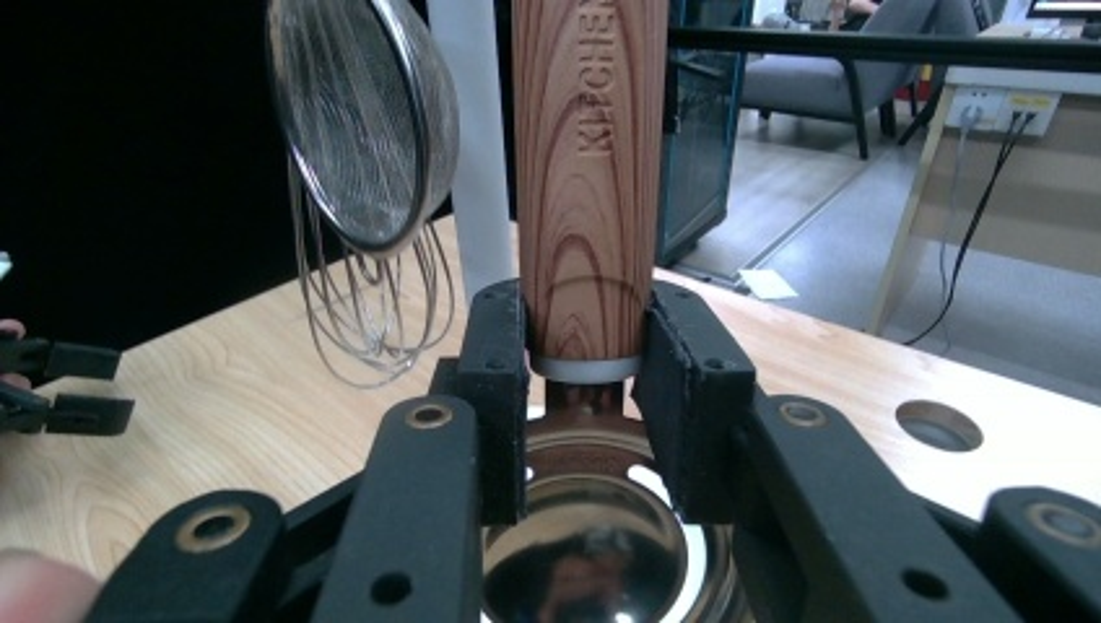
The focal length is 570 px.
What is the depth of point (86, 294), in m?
0.995
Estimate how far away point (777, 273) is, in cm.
184.3
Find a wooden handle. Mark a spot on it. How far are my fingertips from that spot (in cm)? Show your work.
Where the fingertips would meet: at (593, 344), depth: about 11.2 cm
Wooden handle: at (585, 42), depth: about 8.3 cm
Forward = object depth - fingertip depth = 8.3 - 11.2 = -2.9 cm
Right of the fingertips: about -0.3 cm
Down from the fingertips: about -4.6 cm
Total distance = sqrt(forward^2 + right^2 + down^2) = sqrt((-2.9)^2 + (-0.3)^2 + (-4.6)^2) = 5.4 cm
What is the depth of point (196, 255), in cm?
111.4
